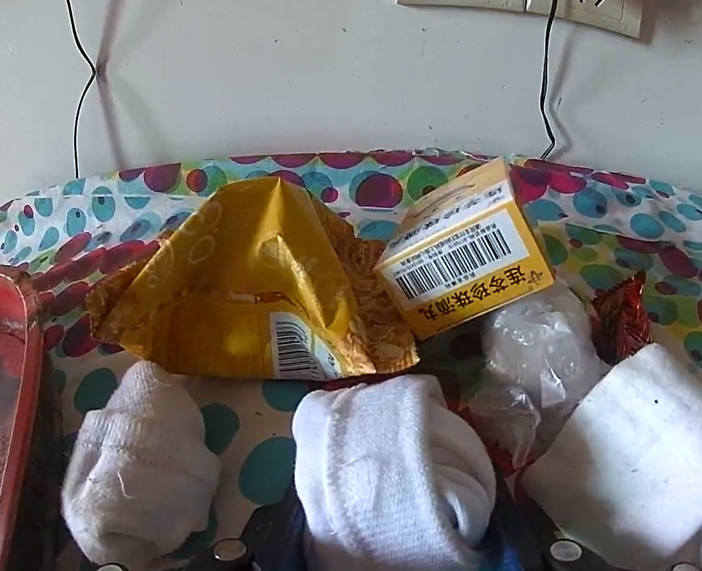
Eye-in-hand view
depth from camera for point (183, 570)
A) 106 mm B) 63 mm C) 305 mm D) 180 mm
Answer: B
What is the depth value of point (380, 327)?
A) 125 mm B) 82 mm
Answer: A
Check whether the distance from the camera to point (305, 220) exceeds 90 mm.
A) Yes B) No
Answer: A
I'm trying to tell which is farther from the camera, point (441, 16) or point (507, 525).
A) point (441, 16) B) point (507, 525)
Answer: A
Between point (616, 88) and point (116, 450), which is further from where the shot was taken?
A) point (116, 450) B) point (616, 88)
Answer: B
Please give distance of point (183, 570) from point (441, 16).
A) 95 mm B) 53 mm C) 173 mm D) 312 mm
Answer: D
